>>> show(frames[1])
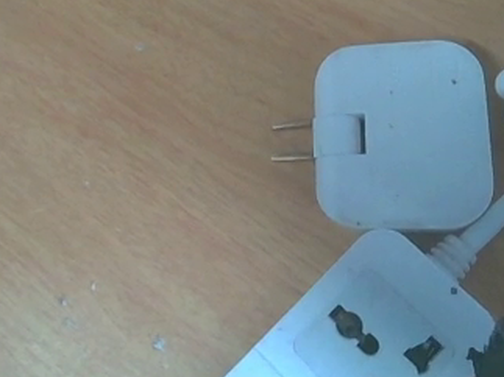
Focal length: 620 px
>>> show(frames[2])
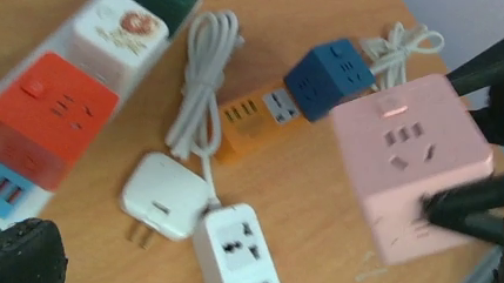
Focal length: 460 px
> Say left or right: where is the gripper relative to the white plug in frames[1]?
left
